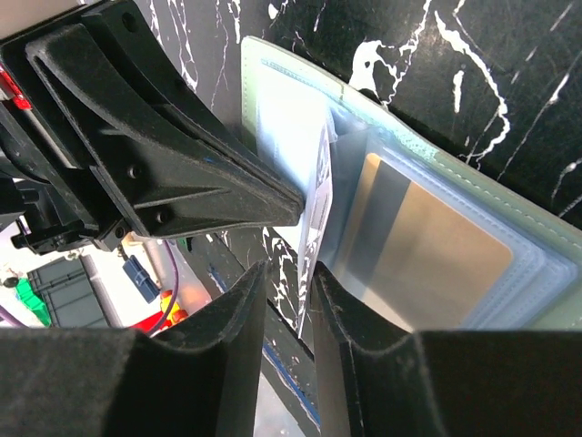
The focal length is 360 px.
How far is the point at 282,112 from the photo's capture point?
6.25 inches

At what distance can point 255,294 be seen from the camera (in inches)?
4.14

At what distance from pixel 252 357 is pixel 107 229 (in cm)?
12.1

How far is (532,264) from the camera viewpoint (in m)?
0.097

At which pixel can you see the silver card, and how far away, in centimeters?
(320, 181), 14.1 centimeters

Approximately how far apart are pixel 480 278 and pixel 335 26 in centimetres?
9.9

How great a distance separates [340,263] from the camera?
0.178 m

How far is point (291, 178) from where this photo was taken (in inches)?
6.80

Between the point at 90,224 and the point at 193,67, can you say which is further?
the point at 193,67

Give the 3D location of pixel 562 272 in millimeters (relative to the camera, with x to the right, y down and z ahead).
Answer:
(70, 13, 92)

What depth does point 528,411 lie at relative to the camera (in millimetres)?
29

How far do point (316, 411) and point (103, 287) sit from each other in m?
2.643

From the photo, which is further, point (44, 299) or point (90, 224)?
point (44, 299)

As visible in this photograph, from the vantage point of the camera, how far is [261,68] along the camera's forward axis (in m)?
0.165

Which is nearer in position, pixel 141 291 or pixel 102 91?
pixel 102 91

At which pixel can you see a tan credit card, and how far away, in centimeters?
[427,255], 12.5 centimeters

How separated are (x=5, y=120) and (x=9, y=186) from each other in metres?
0.123

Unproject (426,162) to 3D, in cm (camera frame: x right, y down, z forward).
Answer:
(4.4, -1.9, 11.4)

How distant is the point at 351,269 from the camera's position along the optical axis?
0.172 meters
